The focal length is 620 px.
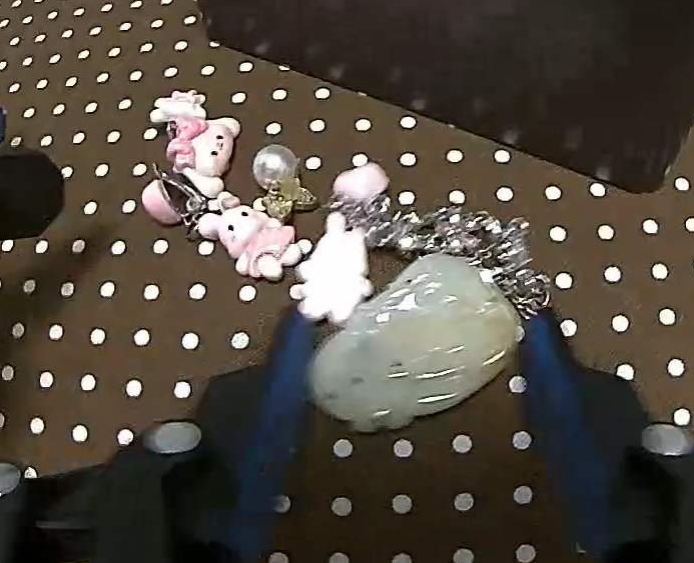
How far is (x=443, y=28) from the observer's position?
128mm

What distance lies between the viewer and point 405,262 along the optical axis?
14.1 cm

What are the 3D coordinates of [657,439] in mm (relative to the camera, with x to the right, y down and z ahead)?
(42, 24, 76)

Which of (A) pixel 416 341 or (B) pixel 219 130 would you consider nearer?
(A) pixel 416 341

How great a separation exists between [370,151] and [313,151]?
0.01 m

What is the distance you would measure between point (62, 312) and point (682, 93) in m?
0.15

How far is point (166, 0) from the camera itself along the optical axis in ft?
0.63

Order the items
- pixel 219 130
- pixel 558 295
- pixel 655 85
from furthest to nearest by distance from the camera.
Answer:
pixel 219 130 > pixel 558 295 > pixel 655 85

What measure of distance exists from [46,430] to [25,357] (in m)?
0.02

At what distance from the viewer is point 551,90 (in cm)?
12.8

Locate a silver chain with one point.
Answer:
(467, 233)

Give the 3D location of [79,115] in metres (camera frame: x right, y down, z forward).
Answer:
(-0.083, -0.047, 0.172)

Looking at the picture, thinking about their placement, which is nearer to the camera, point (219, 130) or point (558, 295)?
point (558, 295)

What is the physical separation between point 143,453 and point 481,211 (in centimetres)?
9.8

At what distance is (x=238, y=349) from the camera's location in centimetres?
13.6

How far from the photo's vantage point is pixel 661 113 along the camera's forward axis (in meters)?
0.12

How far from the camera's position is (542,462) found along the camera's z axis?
0.12 meters

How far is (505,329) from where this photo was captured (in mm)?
122
